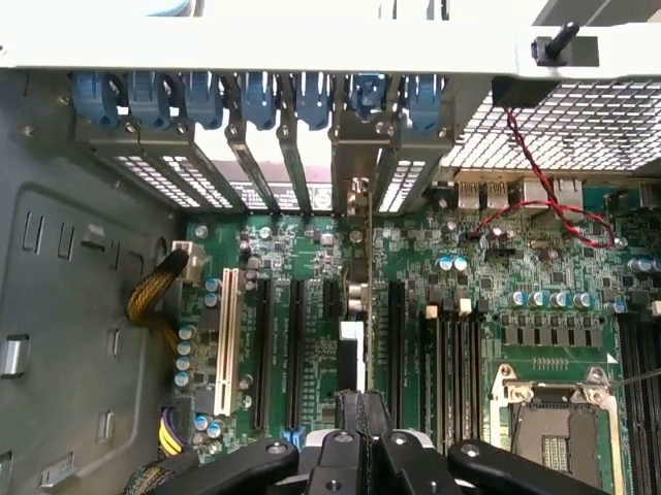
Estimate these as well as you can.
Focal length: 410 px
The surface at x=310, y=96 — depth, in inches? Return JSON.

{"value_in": 5.7}

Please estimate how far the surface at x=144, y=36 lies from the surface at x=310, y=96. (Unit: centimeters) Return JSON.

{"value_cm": 5.5}

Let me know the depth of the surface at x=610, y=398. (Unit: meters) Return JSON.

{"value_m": 0.244}

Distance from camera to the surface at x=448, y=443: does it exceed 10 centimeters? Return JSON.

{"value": true}

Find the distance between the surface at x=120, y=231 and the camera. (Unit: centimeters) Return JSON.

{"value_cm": 20.1}

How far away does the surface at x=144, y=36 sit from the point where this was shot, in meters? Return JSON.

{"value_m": 0.120}

